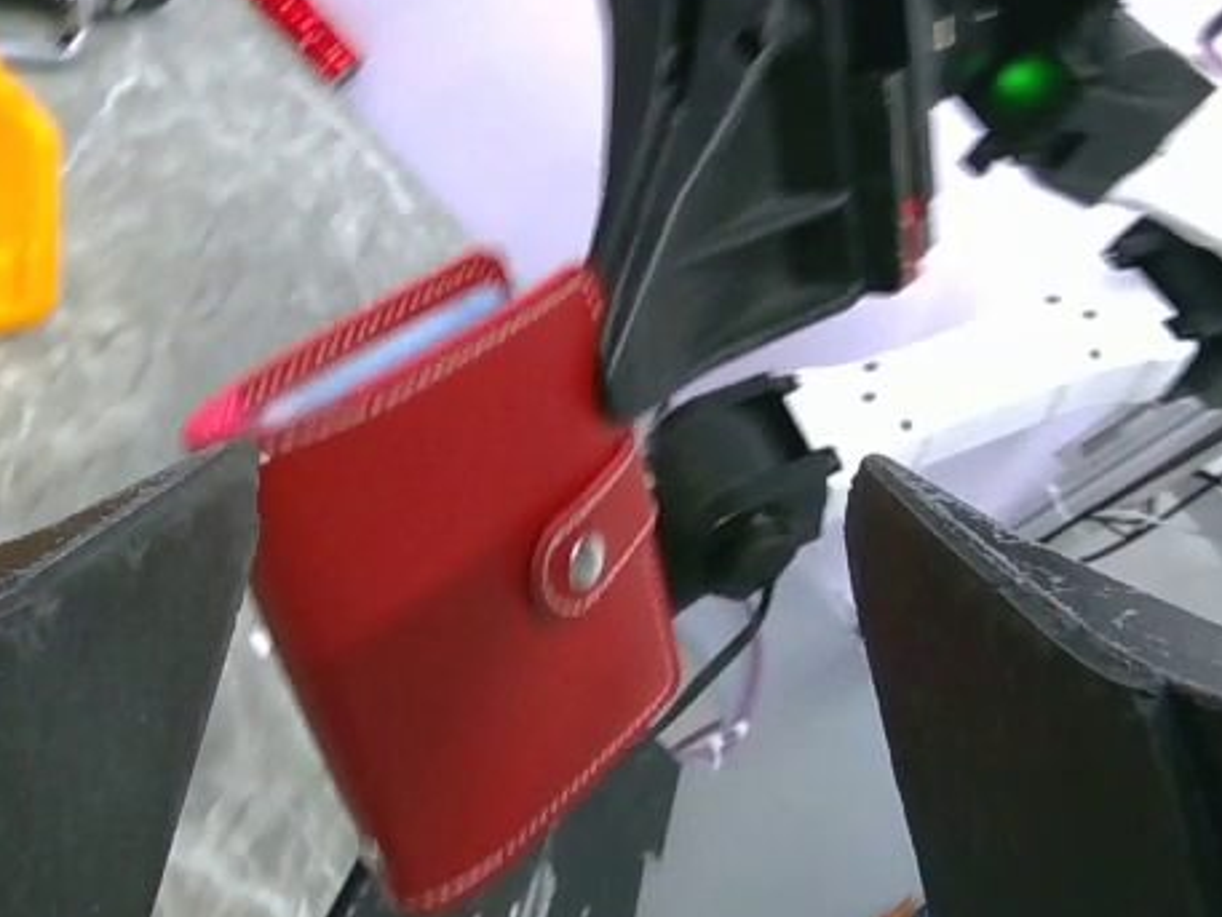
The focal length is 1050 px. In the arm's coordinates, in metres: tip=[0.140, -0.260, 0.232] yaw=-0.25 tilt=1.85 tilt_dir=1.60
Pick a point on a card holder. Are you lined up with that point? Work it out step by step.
Card holder: pixel (458, 576)
Going straight down, the gripper lands at: (333, 654)
Gap right in the picture ~ 0.011 m
Gap up in the picture ~ 0.016 m
Picture right, in the arm's axes = (cos(yaw), sin(yaw)) = (cos(-0.25), sin(-0.25)) = (0.969, -0.247)
Picture up, in the arm's axes = (-sin(yaw), cos(yaw)) = (0.247, 0.969)
Move = gap right * picture right + gap up * picture up = 0.011 * (0.969, -0.247) + 0.016 * (0.247, 0.969) = (0.015, 0.013) m
Target = tip + move = (0.140, -0.260) + (0.015, 0.013) = (0.155, -0.247) m
Distance to move = sqrt(0.015**2 + 0.013**2) = 0.01985 m
Lined up (within 0.02 m)? 0.01985 < 0.02, so yes
